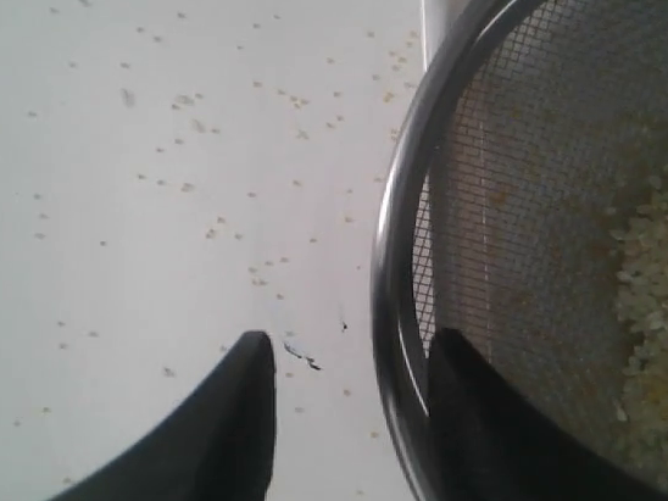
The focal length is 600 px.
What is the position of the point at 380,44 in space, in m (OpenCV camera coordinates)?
(0.014, -0.062, 0.178)

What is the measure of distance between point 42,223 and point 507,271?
144 millimetres

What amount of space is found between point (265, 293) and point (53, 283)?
0.066 m

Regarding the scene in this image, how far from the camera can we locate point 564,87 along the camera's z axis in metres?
0.176

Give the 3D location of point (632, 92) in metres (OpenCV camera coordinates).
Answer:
(0.088, -0.047, 0.175)

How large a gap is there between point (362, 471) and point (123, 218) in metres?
0.110

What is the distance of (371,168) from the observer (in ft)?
0.601

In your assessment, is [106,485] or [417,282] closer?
[106,485]

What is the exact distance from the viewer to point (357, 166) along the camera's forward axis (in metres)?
0.183

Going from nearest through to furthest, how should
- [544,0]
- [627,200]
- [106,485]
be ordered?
[106,485] < [544,0] < [627,200]

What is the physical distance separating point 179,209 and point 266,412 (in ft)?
0.308

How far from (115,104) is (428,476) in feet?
0.448

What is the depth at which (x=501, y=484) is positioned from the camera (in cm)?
7.4

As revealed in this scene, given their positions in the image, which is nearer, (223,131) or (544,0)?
(544,0)

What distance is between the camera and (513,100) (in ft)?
0.580

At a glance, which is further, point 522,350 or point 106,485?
point 522,350

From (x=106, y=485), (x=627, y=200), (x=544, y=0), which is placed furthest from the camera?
(x=627, y=200)

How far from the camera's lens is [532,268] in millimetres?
183

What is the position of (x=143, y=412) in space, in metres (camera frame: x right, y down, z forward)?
(-0.060, 0.051, 0.196)

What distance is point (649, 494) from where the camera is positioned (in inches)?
2.66

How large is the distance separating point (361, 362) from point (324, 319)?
0.70 inches

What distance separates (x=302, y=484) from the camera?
0.198 m

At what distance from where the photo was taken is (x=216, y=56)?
0.590 feet
